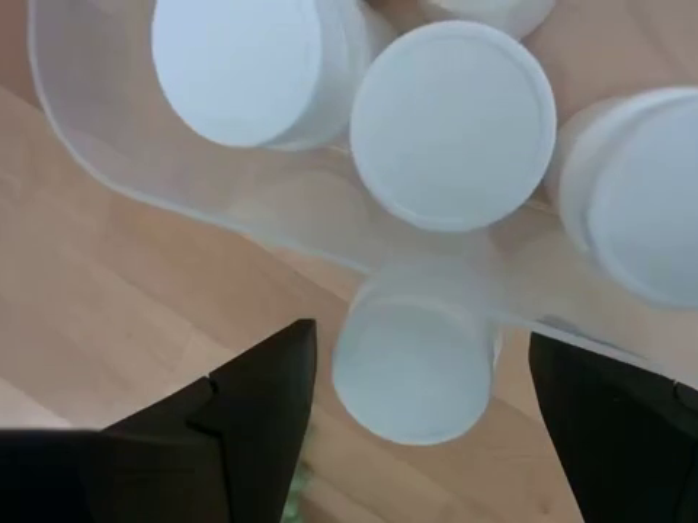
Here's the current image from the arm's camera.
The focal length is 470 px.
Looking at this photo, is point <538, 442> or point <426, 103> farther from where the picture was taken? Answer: point <538, 442>
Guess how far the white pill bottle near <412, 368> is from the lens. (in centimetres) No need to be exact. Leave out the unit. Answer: 10
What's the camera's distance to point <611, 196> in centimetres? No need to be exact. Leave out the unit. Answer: 7
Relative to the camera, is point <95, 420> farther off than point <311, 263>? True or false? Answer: True
